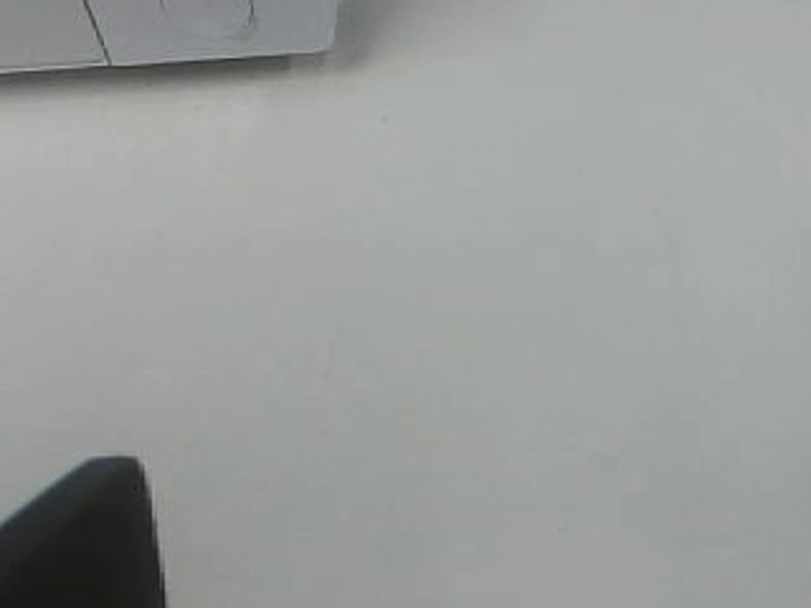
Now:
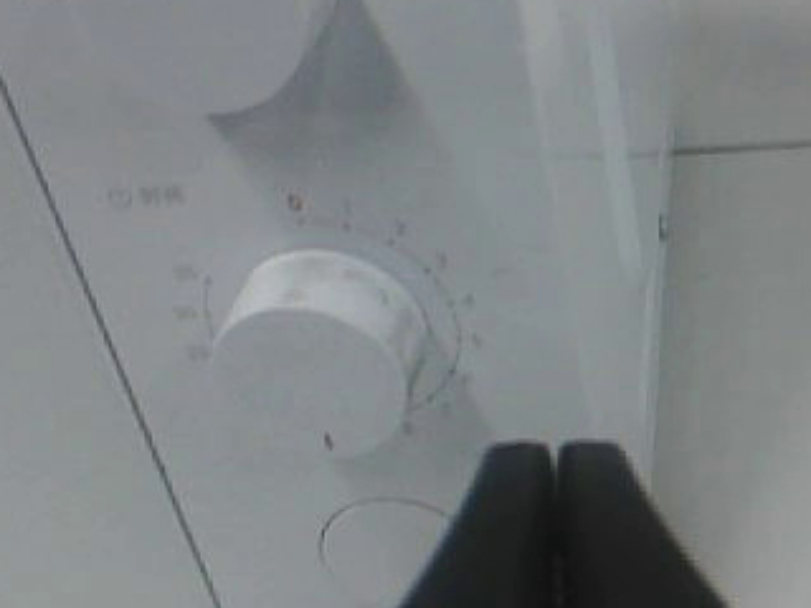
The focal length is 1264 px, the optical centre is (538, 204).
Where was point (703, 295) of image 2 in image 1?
out of view
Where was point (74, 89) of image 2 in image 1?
out of view
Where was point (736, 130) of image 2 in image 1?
out of view
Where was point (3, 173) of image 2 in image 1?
out of view
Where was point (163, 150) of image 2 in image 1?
out of view
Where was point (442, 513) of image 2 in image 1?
out of view
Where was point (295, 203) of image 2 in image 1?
out of view
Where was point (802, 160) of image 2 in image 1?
out of view
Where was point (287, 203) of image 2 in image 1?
out of view
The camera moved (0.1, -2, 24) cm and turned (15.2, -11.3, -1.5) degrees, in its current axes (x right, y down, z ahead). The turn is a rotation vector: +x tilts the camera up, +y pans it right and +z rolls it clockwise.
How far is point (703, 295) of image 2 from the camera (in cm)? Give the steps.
In image 1: out of view, so can't triangulate
Depth by eye ≈ 41.2 cm
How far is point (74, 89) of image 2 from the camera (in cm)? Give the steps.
In image 1: out of view, so can't triangulate
Depth by eye ≈ 21.1 cm
